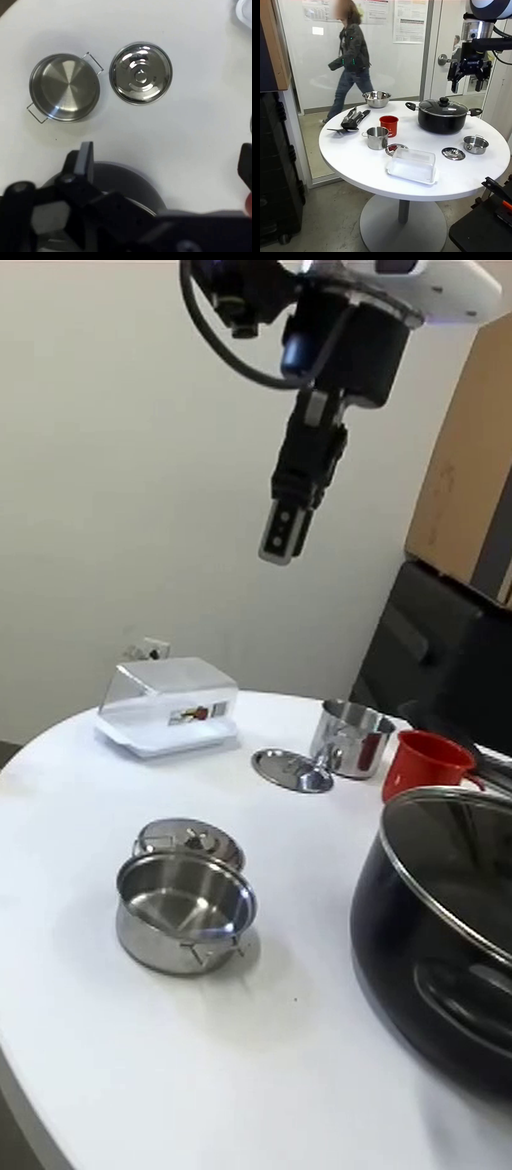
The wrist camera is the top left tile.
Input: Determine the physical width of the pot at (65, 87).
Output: 4.2 in.
